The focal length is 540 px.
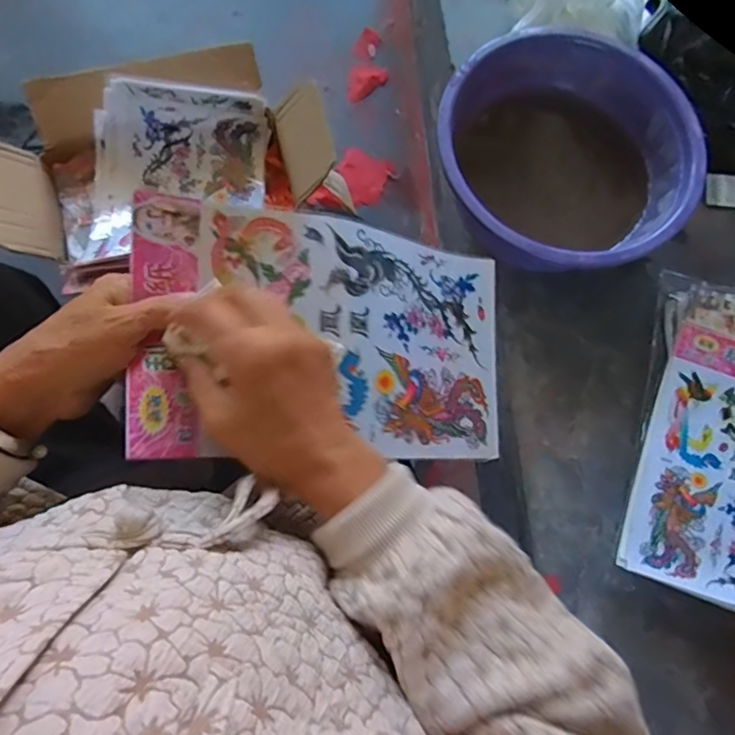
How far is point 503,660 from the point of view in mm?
263

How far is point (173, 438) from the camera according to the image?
0.32 meters

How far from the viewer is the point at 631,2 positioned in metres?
0.67

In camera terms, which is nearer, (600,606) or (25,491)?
(25,491)

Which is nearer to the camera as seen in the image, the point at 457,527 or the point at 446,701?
the point at 446,701

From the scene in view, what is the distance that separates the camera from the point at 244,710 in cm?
17.3

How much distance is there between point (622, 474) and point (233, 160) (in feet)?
2.00

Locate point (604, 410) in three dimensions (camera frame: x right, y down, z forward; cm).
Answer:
(27.3, 5.0, 62.9)

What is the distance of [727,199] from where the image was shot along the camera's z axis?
0.70 meters

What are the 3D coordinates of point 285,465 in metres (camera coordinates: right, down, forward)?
(-0.042, 0.051, 0.281)

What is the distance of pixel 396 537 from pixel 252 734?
11.9 centimetres

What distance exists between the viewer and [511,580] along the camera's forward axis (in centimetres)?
29.6

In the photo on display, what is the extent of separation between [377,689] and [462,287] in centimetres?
29.9

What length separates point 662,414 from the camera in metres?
0.59

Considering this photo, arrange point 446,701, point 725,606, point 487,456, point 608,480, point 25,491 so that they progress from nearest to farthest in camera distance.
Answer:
point 446,701 < point 25,491 < point 487,456 < point 725,606 < point 608,480

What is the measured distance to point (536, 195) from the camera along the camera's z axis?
27.57 inches

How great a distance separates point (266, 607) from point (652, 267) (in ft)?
2.08

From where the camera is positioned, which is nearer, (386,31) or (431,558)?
(431,558)

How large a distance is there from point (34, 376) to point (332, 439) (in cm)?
15.9

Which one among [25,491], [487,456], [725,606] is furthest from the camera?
[725,606]

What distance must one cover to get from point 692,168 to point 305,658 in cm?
64.5

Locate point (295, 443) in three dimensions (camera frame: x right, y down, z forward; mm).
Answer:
(-36, 38, 275)

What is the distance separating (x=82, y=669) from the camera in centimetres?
15.9
